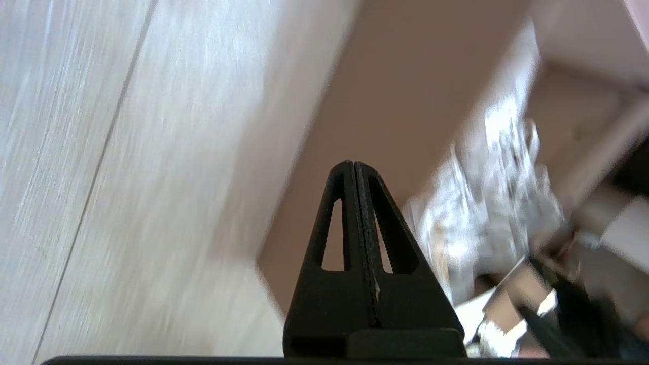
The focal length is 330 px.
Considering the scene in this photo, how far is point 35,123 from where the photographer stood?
0.543ft

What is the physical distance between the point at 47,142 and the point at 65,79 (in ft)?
0.120

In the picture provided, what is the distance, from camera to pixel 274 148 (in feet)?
0.862

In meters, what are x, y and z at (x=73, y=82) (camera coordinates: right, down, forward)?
(-0.126, -0.053, 0.165)

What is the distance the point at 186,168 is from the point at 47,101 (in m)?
0.084

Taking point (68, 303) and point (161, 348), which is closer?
point (68, 303)

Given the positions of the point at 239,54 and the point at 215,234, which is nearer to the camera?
the point at 239,54

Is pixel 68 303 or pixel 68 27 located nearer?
pixel 68 27

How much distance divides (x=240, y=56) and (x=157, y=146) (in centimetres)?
7.7

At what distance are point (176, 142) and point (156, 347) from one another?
227mm

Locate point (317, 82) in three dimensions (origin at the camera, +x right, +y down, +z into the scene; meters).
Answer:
(-0.005, -0.080, 0.249)

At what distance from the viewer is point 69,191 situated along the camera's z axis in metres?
0.193

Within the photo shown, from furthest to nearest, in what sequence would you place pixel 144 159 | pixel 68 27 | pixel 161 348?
pixel 161 348, pixel 144 159, pixel 68 27

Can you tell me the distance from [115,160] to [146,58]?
2.57 inches

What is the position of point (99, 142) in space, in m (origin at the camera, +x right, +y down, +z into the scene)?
(-0.129, -0.026, 0.187)

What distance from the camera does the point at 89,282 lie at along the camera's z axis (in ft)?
0.780

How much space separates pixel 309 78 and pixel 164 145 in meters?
0.111

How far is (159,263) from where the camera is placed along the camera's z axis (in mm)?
263

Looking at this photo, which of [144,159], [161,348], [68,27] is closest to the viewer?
[68,27]

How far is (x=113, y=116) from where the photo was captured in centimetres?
18.4

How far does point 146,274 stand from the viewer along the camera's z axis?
0.262 metres

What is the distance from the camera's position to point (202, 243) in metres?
0.278

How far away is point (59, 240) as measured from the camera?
207mm
